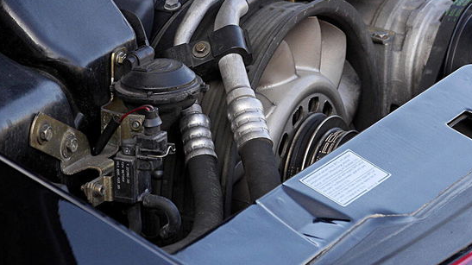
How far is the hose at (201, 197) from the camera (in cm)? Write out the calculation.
Edges: (203, 155), (176, 252)
True size ≈ 7.7 cm
Size in pixels = √((203 − 176)² + (252 − 155)²) = 101 px
Focal length ≈ 2440 px
Depth = focal length × true size ÷ size in pixels = 2440 × 7.7 ÷ 101 = 186.0 cm
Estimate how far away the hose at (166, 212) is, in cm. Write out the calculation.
Edges: (147, 191), (173, 236)
True size ≈ 3.9 cm
Size in pixels = √((173 − 147)² + (236 − 191)²) = 52 px
Depth = focal length × true size ÷ size in pixels = 2440 × 3.9 ÷ 52 = 183.0 cm
